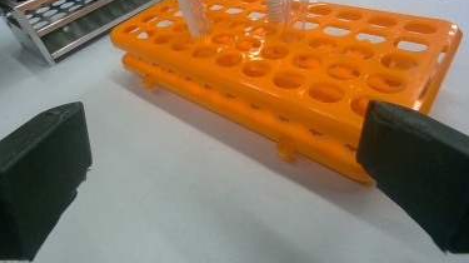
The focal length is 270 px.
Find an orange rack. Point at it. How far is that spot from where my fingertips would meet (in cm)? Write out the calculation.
Where the fingertips would meet: pixel (224, 128), depth: about 11.2 cm
Orange rack: pixel (289, 69), depth: about 16.7 cm
Forward = object depth - fingertip depth = 16.7 - 11.2 = 5.5 cm
Right of the fingertips: about 4.4 cm
Down from the fingertips: about -3.3 cm
Distance = sqrt(forward^2 + right^2 + down^2) = sqrt(5.5^2 + 4.4^2 + (-3.3)^2) = 7.8 cm
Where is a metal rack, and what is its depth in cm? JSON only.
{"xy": [64, 0], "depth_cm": 32.6}
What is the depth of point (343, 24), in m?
0.196
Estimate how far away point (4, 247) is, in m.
0.060
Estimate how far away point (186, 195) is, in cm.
17.2
